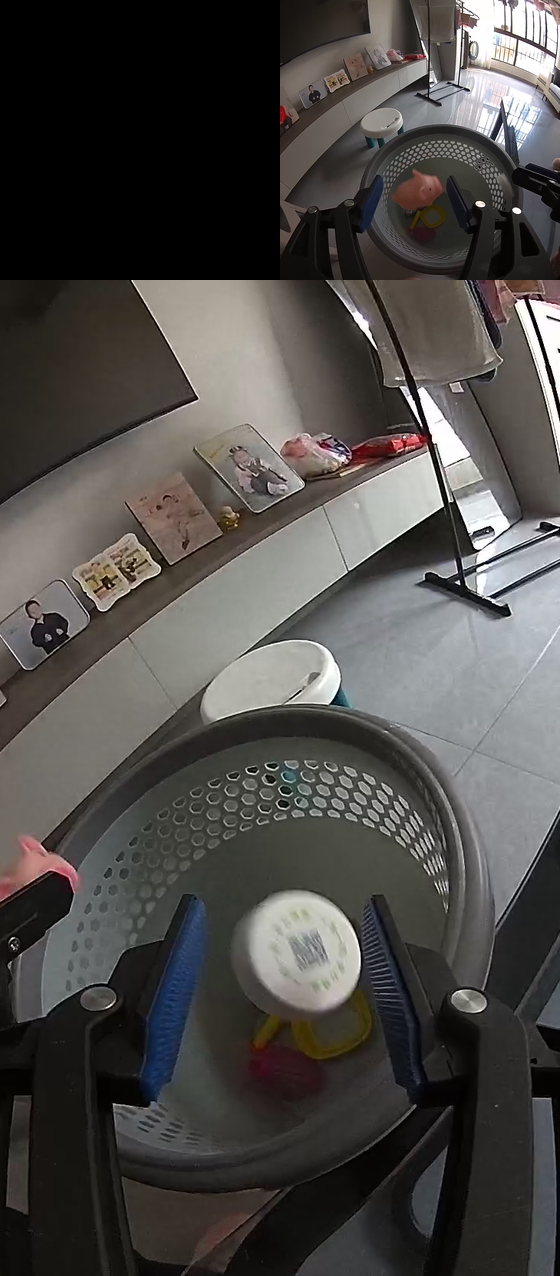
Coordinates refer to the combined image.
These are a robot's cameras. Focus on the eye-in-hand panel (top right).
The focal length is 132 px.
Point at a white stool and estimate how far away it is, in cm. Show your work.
Position in the image: (382, 123)
Opposite edges: (363, 134), (402, 118)
Size in the image = √((402 − 363)² + (134 − 118)²) = 42 px
Physical size ≈ 23.9 cm
Distance from the camera = focal length × physical size ÷ size in the image = 132 × 23.9 ÷ 42 = 75.1 cm
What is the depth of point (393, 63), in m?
1.05
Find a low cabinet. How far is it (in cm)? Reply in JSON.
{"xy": [328, 116], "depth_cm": 56.0}
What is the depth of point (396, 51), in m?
1.02
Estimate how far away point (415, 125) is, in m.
1.02
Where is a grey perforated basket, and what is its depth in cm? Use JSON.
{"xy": [436, 129], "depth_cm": 27.2}
